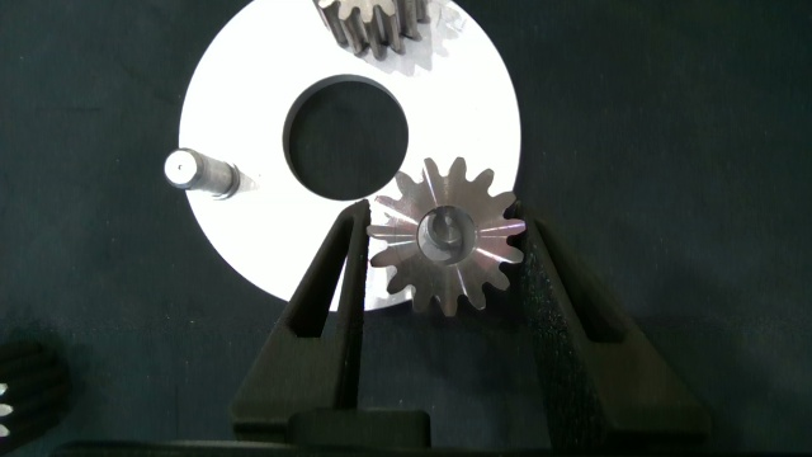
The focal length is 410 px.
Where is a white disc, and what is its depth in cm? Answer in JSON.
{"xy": [274, 57], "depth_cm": 16.4}
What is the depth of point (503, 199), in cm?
11.0
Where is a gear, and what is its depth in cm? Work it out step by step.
Position in the image: (447, 230)
Edges: (444, 177), (450, 315)
Span in pixels = √((450 - 444)² + (315 - 177)²) = 138 px
Actual span ≈ 3.7 cm
Depth = focal length · actual span / span in pixels = 410 · 3.7 / 138 = 11.0 cm
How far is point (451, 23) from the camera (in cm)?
16.0
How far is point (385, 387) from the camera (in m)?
0.167
